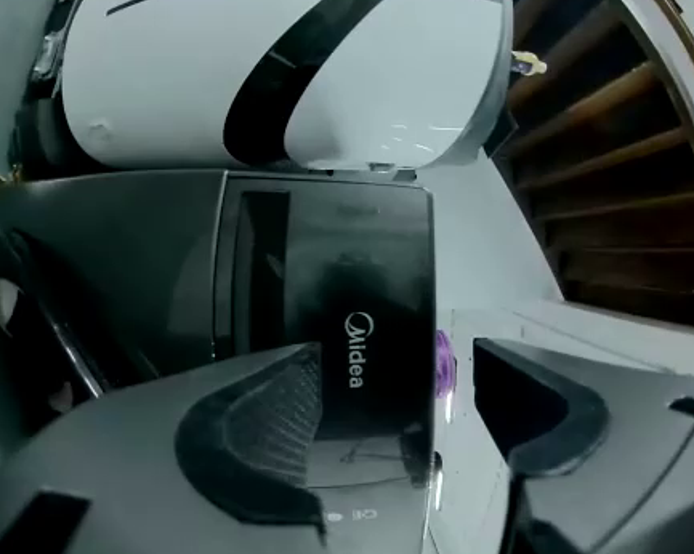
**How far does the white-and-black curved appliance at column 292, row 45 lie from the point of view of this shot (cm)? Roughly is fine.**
24

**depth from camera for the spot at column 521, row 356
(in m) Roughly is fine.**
0.07

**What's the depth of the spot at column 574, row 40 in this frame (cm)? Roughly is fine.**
40

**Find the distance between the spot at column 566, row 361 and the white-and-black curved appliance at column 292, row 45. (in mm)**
402

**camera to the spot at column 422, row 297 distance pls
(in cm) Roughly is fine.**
14

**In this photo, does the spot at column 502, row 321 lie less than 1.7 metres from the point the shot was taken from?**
No

